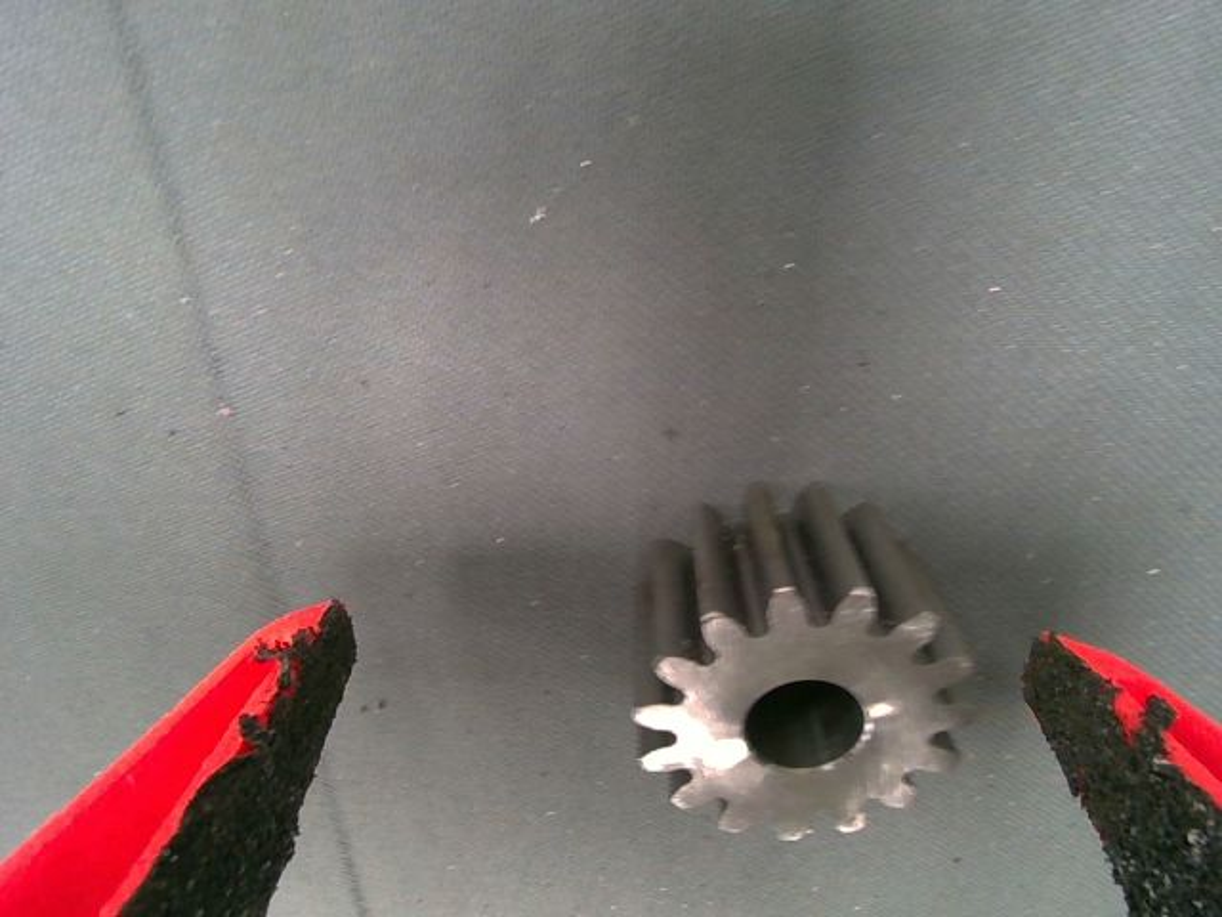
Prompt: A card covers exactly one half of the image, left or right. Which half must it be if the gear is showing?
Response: Left.

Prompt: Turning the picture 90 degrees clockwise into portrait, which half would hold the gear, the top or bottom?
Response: Bottom.

